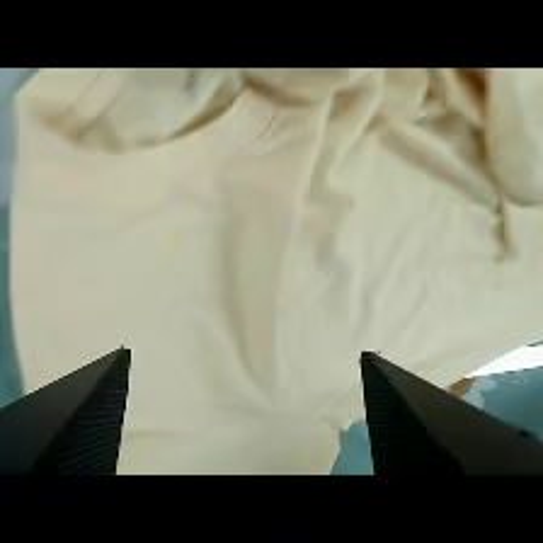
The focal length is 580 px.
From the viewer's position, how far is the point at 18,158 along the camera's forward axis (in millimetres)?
252

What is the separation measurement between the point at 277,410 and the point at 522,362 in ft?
1.05

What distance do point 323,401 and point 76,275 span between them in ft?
0.71

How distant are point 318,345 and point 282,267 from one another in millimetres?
72

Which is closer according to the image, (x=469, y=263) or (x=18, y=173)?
(x=18, y=173)

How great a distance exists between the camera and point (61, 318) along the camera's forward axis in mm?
285

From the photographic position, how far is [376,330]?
43.3 centimetres

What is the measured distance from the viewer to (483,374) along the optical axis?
1.808 feet

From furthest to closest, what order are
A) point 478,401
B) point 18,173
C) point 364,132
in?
1. point 478,401
2. point 364,132
3. point 18,173

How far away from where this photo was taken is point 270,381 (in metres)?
0.38

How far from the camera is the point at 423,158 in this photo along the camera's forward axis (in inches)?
15.83

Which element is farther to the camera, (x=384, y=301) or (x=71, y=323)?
(x=384, y=301)

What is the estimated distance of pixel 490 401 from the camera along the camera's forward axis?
1.897ft

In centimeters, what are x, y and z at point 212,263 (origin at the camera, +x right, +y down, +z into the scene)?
(-2.3, -1.0, 32.6)

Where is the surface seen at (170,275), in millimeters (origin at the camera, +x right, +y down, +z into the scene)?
(-44, -3, 313)

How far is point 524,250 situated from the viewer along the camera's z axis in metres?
0.52

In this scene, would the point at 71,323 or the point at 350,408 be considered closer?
the point at 71,323

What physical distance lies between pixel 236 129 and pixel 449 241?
219mm

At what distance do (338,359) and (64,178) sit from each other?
23.5 cm

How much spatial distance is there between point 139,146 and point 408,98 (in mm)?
186

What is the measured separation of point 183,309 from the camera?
0.32m

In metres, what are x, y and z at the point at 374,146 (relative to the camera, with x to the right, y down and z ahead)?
(0.078, -0.086, 0.372)

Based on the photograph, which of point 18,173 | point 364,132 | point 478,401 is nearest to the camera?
point 18,173
